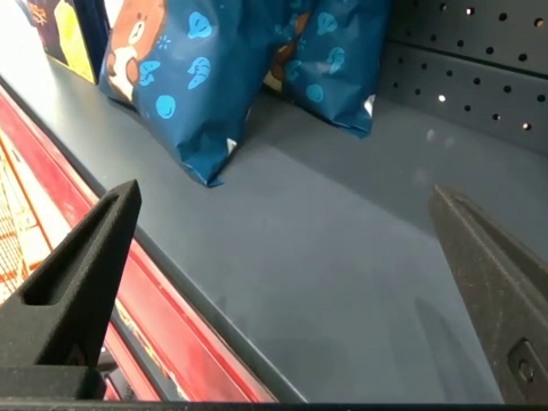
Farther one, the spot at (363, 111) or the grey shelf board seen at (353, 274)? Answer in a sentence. The spot at (363, 111) is farther.
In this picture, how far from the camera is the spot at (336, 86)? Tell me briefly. Depth: 13.1 inches.
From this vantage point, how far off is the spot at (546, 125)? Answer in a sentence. I'd estimate 12.7 inches.
